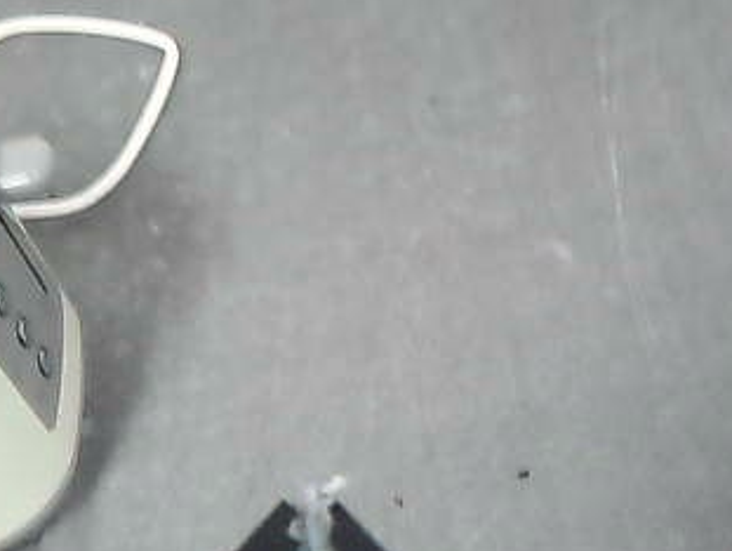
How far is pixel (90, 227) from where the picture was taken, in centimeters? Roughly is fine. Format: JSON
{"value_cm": 58}

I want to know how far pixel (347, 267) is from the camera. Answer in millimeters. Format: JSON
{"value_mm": 528}

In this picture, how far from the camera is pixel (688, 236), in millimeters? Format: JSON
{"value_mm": 500}

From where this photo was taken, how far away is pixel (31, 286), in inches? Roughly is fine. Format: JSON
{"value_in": 18}

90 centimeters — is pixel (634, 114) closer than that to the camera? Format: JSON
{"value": true}

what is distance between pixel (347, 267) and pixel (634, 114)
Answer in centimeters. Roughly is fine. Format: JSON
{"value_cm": 17}

